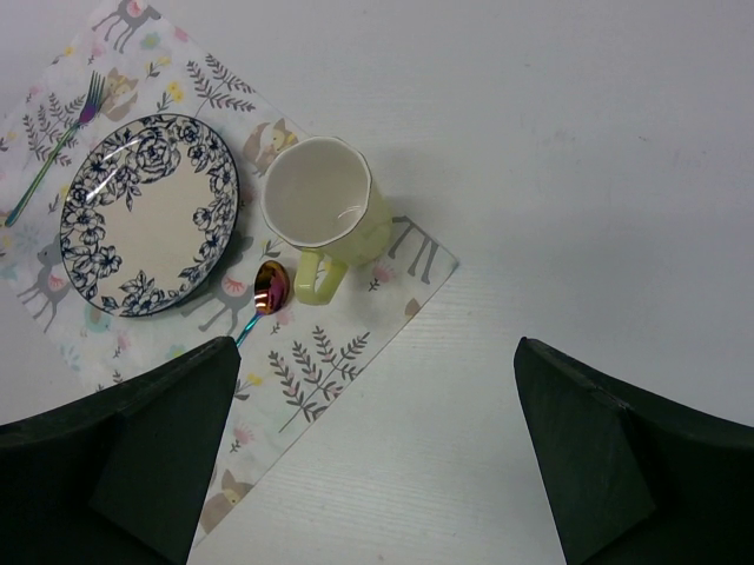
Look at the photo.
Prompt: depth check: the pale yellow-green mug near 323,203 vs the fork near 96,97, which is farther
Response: fork

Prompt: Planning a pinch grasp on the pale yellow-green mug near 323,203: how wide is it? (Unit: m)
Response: 0.078

